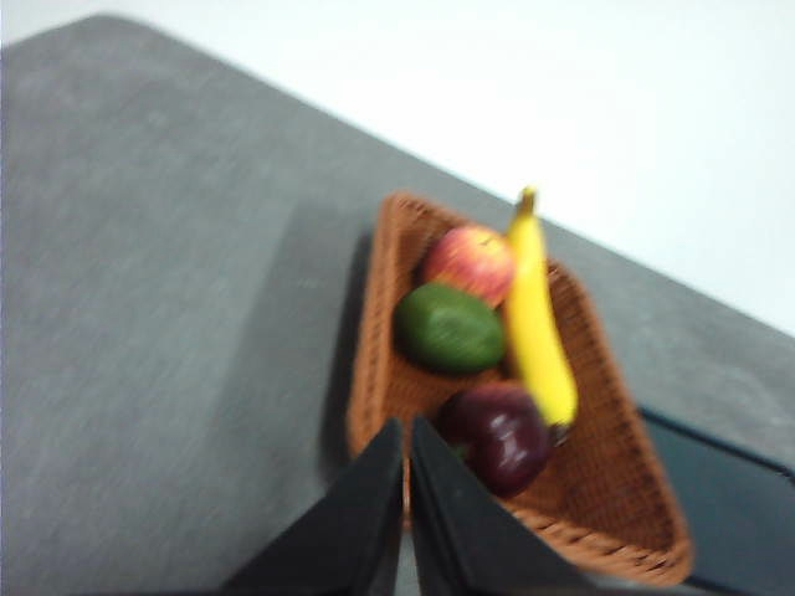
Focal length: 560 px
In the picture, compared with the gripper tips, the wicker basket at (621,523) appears lower.
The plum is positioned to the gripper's right.
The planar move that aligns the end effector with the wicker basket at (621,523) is 0.121 meters right and 0.162 meters down.
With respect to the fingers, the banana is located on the right.
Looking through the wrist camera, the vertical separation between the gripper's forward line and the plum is 0.099 meters down.
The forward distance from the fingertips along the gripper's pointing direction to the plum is 0.146 meters.
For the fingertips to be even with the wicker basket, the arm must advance 0.152 meters.
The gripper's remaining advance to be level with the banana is 0.292 meters.
